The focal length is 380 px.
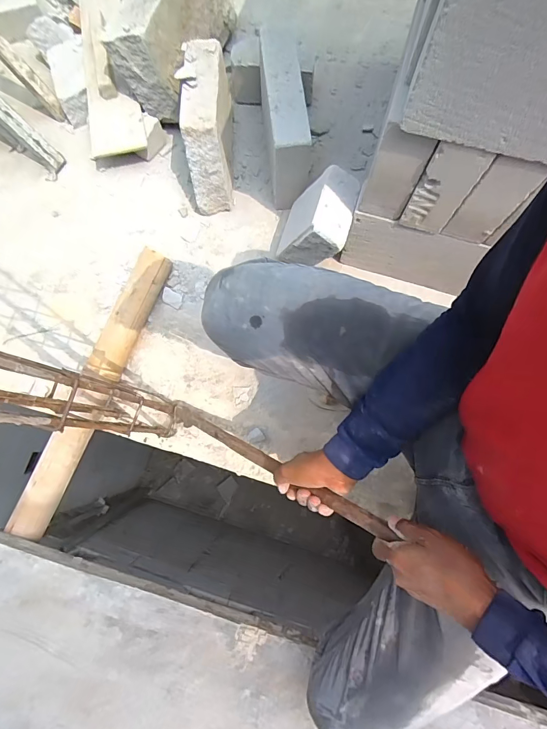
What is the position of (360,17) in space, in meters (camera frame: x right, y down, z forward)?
(0.227, -0.909, 1.001)

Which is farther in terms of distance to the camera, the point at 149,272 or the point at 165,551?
the point at 165,551

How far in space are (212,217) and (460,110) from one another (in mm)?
590

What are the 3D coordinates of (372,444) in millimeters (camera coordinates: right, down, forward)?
(123, 100, 475)

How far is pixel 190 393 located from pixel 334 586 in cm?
230.2

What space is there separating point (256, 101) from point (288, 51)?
0.692 feet

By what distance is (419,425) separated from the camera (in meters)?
0.457

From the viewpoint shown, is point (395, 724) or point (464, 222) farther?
point (464, 222)

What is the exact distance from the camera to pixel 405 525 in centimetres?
45.8

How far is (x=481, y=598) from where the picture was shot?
37.1cm

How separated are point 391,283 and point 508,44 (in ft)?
1.727

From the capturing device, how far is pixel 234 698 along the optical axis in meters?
0.614

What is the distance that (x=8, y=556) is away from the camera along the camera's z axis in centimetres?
65.1

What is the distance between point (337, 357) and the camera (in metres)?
0.462

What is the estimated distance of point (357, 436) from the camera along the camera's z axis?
0.479 meters

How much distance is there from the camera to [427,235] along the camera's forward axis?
693mm

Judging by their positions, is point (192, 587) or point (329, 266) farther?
point (192, 587)

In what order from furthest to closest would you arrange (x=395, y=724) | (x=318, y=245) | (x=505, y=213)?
(x=318, y=245), (x=505, y=213), (x=395, y=724)

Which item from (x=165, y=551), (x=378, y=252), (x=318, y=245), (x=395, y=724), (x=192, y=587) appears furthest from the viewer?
(x=165, y=551)

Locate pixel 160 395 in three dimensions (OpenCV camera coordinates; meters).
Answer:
(-0.245, 0.067, 0.825)

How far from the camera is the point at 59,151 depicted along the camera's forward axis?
3.079 ft

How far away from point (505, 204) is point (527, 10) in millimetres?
271

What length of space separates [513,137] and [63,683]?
40.04 inches
